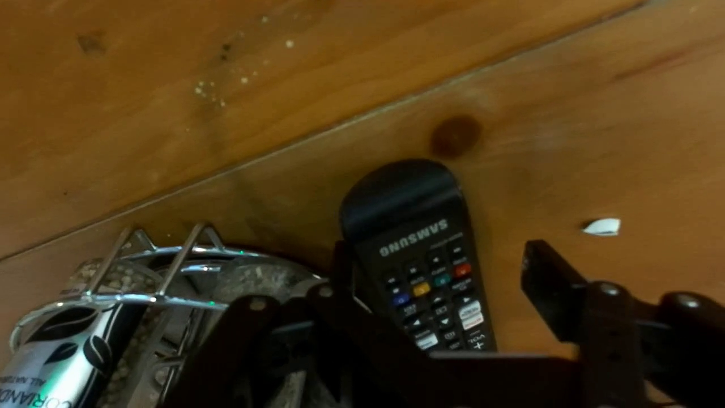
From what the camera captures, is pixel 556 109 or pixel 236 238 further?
pixel 236 238

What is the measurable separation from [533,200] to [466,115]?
0.162 ft

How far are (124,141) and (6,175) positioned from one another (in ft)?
0.194

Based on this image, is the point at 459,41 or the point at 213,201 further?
the point at 213,201

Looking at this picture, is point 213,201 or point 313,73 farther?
point 213,201

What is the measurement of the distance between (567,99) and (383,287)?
0.091m

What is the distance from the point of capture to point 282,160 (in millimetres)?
153

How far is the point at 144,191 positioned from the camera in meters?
0.169

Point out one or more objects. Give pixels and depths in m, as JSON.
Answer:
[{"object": "spice rack", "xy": [180, 262], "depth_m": 0.144}, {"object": "Black Remote", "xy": [416, 226], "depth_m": 0.149}, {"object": "countertop", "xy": [538, 113], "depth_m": 0.132}]

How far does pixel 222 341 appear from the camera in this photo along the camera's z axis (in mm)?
98

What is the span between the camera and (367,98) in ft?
0.433

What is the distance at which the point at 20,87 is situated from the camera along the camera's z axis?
0.445 feet

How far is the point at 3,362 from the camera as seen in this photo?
1.016 feet

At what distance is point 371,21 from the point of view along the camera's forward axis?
4.49 inches

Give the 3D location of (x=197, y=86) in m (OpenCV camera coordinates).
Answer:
(-0.053, -0.038, 0.132)

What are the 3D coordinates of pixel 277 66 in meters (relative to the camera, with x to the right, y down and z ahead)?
(-0.026, -0.042, 0.125)

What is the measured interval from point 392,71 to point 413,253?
2.61 inches

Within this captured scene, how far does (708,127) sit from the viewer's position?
0.133 meters
